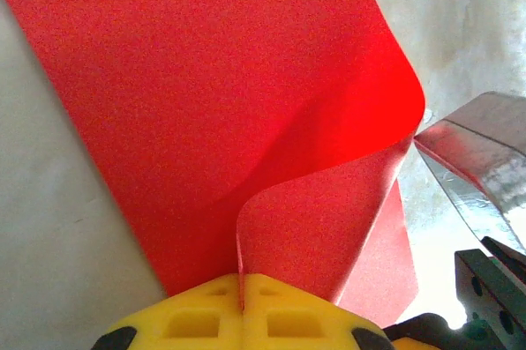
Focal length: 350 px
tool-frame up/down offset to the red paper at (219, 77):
2 inches up
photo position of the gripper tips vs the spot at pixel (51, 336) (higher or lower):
higher
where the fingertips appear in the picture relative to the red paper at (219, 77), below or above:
below
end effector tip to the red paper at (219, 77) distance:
2 inches
